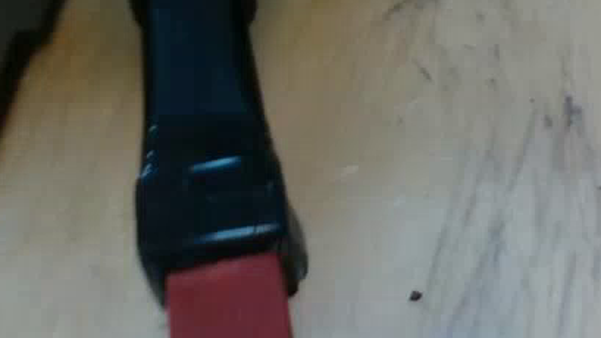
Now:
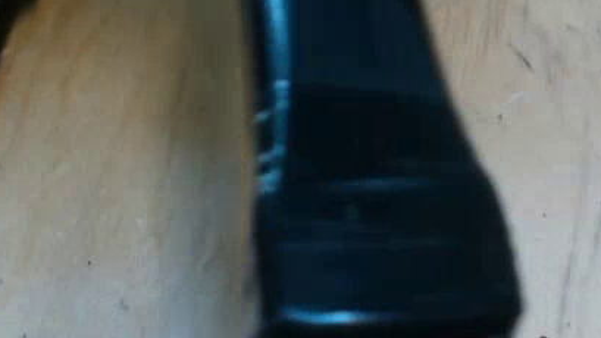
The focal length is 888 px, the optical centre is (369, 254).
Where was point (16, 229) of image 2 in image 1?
[22, 214]
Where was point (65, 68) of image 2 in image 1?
[66, 91]
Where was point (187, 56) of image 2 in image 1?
hidden
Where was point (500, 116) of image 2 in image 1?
[400, 119]
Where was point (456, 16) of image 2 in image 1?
[374, 40]
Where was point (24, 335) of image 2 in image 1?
[22, 291]
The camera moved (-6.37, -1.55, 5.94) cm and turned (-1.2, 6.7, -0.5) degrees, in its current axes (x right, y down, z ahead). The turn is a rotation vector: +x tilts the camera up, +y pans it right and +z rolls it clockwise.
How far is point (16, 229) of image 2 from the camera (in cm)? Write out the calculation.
Same point in image 1: (22, 214)
Lens distortion: small
Without the rotation = (22, 214) rotated by (1.2, -6.7, 0.5) degrees = (-104, 189)
Parallax in x = -104 − 16 = -120 px
Pixels from centre = -104 − 369 = -473 px
Depth = (focal length × move right − pixels from centre × move ahead) ÷ parallax = (888 × (-6.37) − (-473) × 5.94) ÷ (-120) = (-5656.56 − (-2809.62)) ÷ (-120) = -2846.94 ÷ (-120) = 23.7 cm
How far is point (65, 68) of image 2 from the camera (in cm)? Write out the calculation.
Same point in image 1: (66, 91)
Lens distortion: small
Without the rotation = (66, 91) rotated by (1.2, -6.7, 0.5) degrees = (-55, 60)
Parallax in x = -55 − 65 = -120 px
Pixels from centre = -55 − 369 = -424 px
Depth = (focal length × move right − pixels from centre × move ahead) ÷ parallax = (888 × (-6.37) − (-424) × 5.94) ÷ (-120) = (-5656.56 − (-2518.56)) ÷ (-120) = -3138 ÷ (-120) = 26.1 cm
